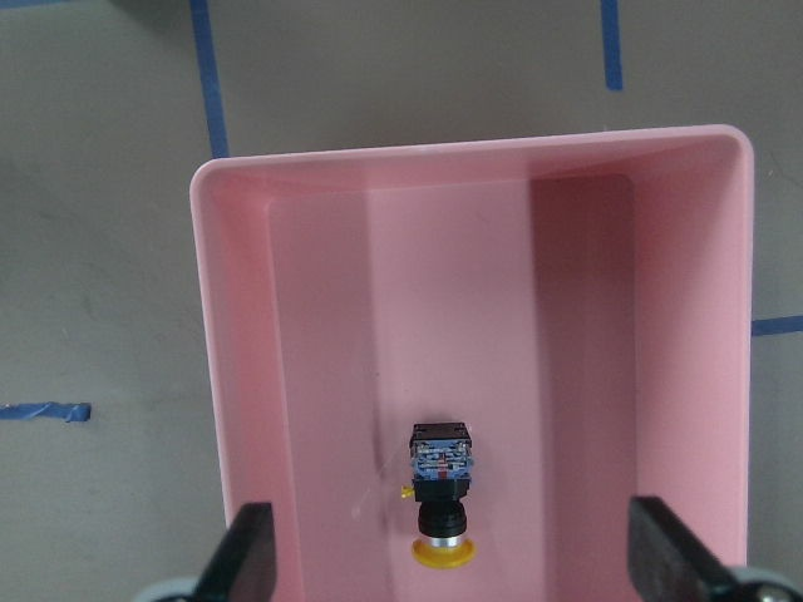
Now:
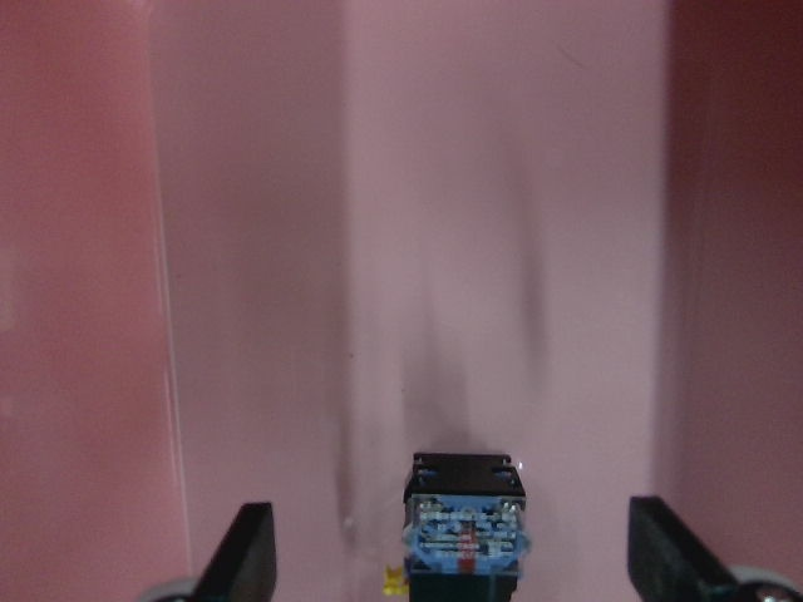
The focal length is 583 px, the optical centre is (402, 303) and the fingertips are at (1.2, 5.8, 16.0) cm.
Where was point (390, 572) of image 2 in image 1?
[404, 487]
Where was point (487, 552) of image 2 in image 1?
[452, 468]
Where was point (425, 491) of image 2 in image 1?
[420, 439]
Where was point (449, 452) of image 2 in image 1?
[432, 422]
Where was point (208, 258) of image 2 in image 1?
[301, 328]
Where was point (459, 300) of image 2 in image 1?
[434, 342]
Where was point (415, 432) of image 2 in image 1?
[414, 413]
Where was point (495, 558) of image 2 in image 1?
[456, 471]
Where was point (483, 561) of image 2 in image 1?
[450, 472]
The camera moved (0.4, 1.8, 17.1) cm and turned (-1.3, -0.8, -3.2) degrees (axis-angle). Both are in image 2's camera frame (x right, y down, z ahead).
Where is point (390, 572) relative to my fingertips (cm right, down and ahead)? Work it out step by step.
Same point in image 1: (404, 487)
Lens distortion: small
Corrected for the turn = (404, 487) rotated by (1.3, 0.8, 3.2) degrees = (402, 473)
Parallax in y = 473 − 572 = -99 px
Pixels from centre = 473 − 303 = 170 px
Depth = (focal length × move down − pixels from centre × move ahead) ÷ parallax = (583 × 1.8 − 170 × 17.1) ÷ (-99) = (1049.4 − 2907) ÷ (-99) = -1857.6 ÷ (-99) = 18.8 cm
Right of the camera = (x − centre x) × depth ÷ focal length = (390 − 402) × 18.8 ÷ 583 = -0.4 cm
Down from the camera = (y − centre y) × depth ÷ focal length = (572 − 303) × 18.8 ÷ 583 = 8.7 cm
Offset = (right, down, depth) − fingertips = (-0.4, 8.7, 18.8) − (1.2, 5.8, 16.0) = (-1.6, 2.9, 2.8) cm
Would closing now pinch that exact spot? no
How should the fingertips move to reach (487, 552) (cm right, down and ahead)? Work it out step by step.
Same point in image 1: (452, 468)
Lens distortion: small
Corrected for the turn = (452, 468) rotated by (1.3, 0.8, 3.2) degrees = (451, 457)
Parallax in y = 457 − 552 = -95 px
Pixels from centre = 457 − 303 = 154 px
Depth = (focal length × move down − pixels from centre × move ahead) ÷ parallax = (583 × 1.8 − 154 × 17.1) ÷ (-95) = (1049.4 − 2633.4) ÷ (-95) = -1584 ÷ (-95) = 16.7 cm
Right of the camera = (x − centre x) × depth ÷ focal length = (487 − 402) × 16.7 ÷ 583 = 2.4 cm
Down from the camera = (y − centre y) × depth ÷ focal length = (552 − 303) × 16.7 ÷ 583 = 7.1 cm
Offset = (right, down, depth) − fingertips = (2.4, 7.1, 16.7) − (1.2, 5.8, 16.0) = (1.2, 1.3, 0.7) cm
Would closing now pinch that exact spot? maybe
